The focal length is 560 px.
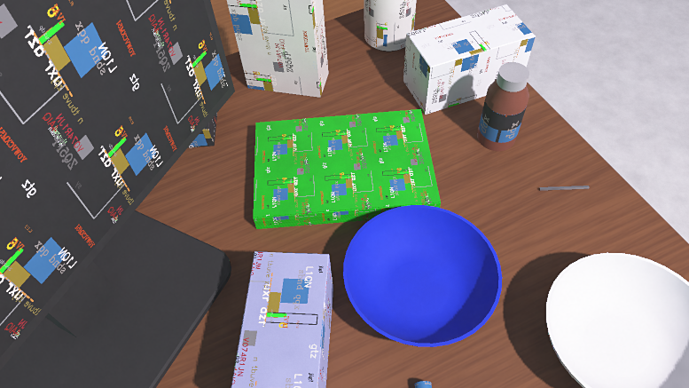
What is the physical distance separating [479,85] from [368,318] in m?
0.325

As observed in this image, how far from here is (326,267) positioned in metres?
0.478

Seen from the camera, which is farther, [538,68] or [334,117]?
[538,68]

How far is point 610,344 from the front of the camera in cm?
50.0

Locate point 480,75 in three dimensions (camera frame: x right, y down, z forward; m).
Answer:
(0.158, -0.138, 0.652)

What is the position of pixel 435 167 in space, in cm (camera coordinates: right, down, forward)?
(10.2, -3.0, 62.6)

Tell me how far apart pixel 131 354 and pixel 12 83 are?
267mm

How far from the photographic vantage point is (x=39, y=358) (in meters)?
0.505

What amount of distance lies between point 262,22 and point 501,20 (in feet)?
0.903

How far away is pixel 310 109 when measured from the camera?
684mm

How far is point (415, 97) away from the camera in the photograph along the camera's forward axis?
683 millimetres

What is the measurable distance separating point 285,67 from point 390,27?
147mm

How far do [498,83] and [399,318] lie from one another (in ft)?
0.845

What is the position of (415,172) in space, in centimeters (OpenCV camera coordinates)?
(7.6, -2.3, 59.5)

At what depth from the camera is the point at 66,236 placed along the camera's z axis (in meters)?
0.440

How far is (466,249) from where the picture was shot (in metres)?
0.542

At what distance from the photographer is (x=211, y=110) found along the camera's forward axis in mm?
564

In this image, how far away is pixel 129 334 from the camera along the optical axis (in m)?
0.515

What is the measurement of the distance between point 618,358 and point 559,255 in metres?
0.108
